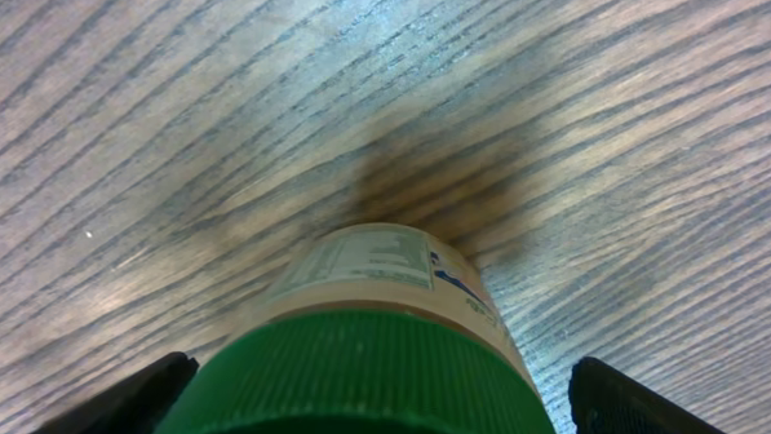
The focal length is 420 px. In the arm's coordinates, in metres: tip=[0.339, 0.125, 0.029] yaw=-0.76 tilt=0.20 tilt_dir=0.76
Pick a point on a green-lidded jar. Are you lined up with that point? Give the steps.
Green-lidded jar: pixel (373, 370)
Spot straight below the gripper: (392, 310)
Gap right in the image ≈ -0.002 m
Gap up in the image ≈ 0.021 m (measured parallel to the ground, though from here the point appears below the landing spot)
Image right, in the arm's axes = (cos(yaw), sin(yaw)) = (cos(-0.76), sin(-0.76)) = (0.725, -0.689)
Image up, in the arm's axes = (-sin(yaw), cos(yaw)) = (0.689, 0.725)
Move = gap right * image right + gap up * image up = -0.002 * (0.725, -0.689) + 0.021 * (0.689, 0.725) = (0.013, 0.017) m
Target = tip + move = (0.339, 0.125) + (0.013, 0.017) = (0.352, 0.142) m
Distance to move = sqrt(0.013^2 + 0.017^2) = 0.021 m
Lined up (within 0.02 m)? 0.021 >= 0.02, so no
